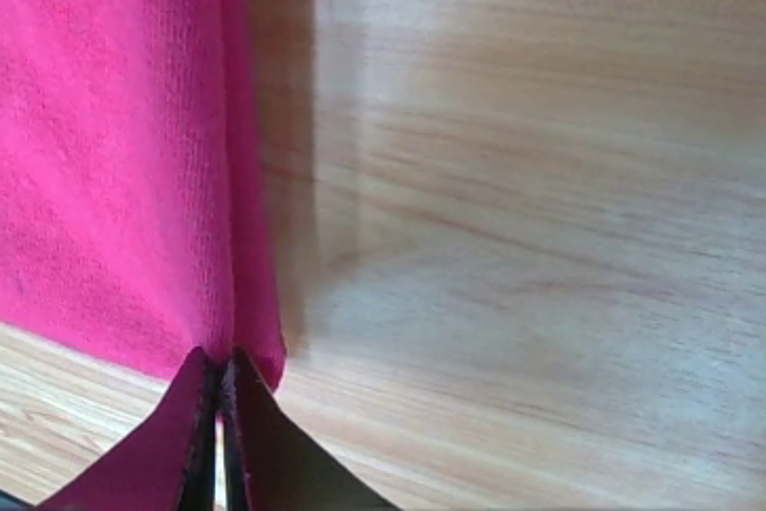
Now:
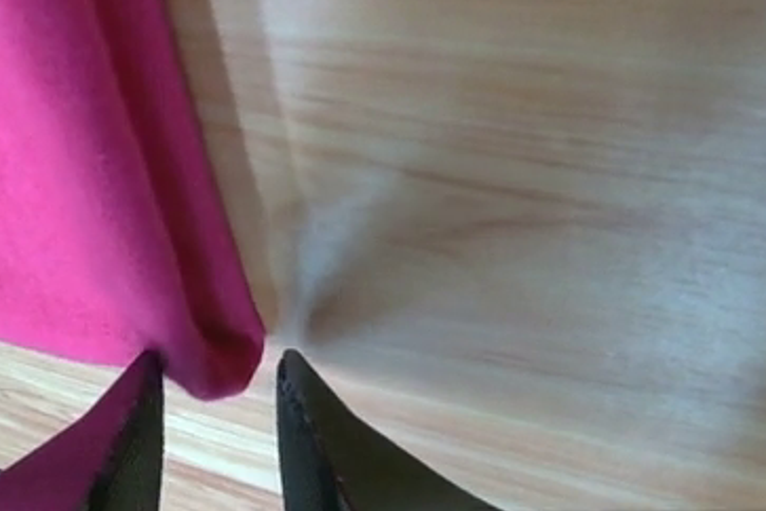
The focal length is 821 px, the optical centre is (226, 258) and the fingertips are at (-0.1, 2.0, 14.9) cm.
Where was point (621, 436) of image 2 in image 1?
[643, 494]
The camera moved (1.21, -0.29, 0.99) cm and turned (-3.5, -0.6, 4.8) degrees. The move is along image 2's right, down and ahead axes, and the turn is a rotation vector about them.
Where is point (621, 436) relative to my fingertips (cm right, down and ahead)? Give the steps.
Match in image 1: (643, 494)
Lens distortion: small
With the camera's turn undone = (643, 494) rotated by (3.5, 0.6, -4.8) degrees = (664, 406)
Parallax in x = 664 - 621 = 43 px
Pixels from centre = 664 - 226 = 438 px
Depth = (focal length * move right - pixels from centre * move ahead) / parallax = (821 * 1.21 - 438 * 0.99) / 43 = (993.41 - 433.62) / 43 = 559.79 / 43 = 13.0 cm
Right of the camera = (x - centre x) * depth / focal length = (621 - 226) * 13.0 / 821 = 6.3 cm
Down from the camera = (y - centre y) * depth / focal length = (436 - 258) * 13.0 / 821 = 2.8 cm
From the fingertips = (right, down, depth) - fingertips = (6.3, 2.8, 13.0) - (-0.1, 2.0, 14.9) = (6.4, 0.8, -1.9) cm
Between the fingers? no
